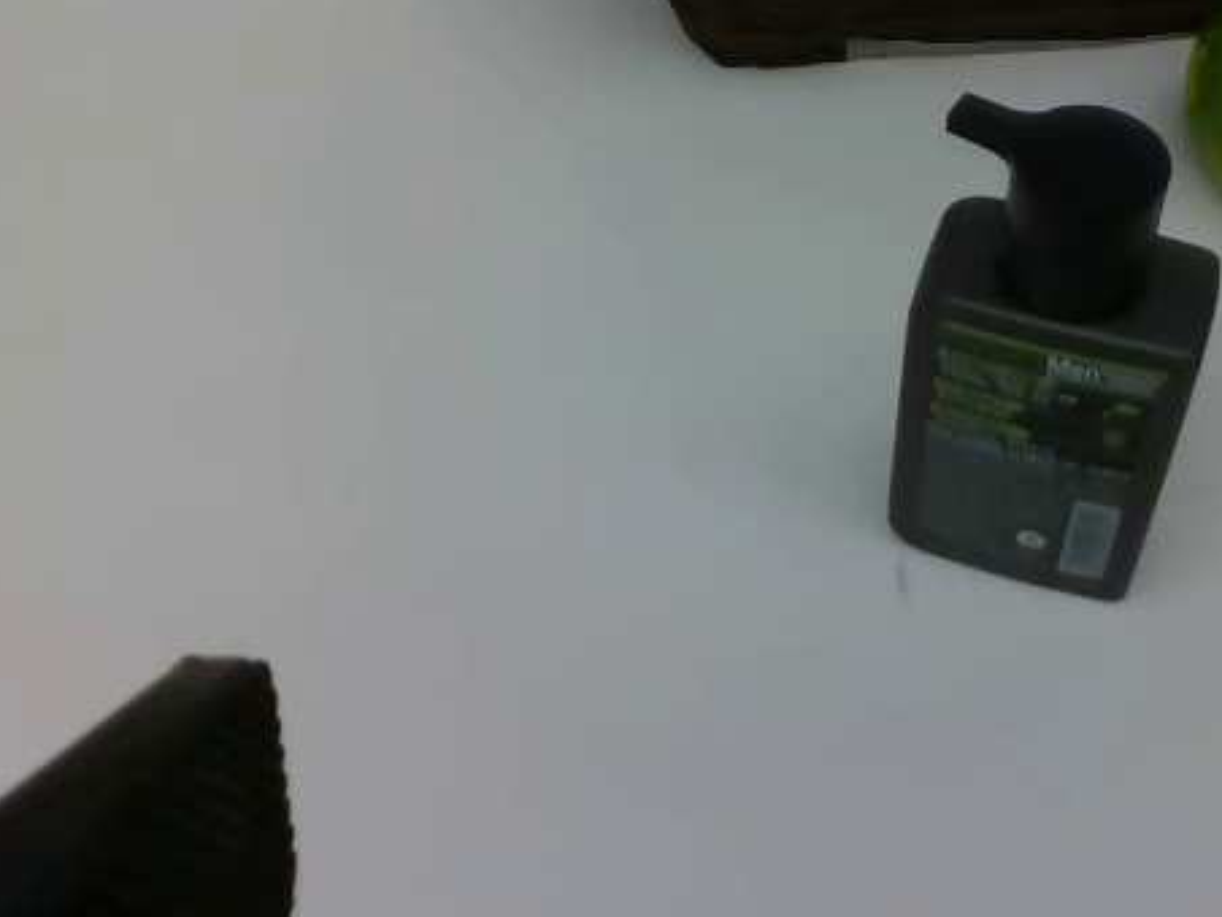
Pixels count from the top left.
Operator: If you were aiming the camera, would you swing it left or right to put the dark grey-green bottle at (1061,323) dead centre?
Robot: right
Operator: After a top-bottom mirror of this image, would the dark grey-green bottle at (1061,323) sit in the left or right half?
Robot: right
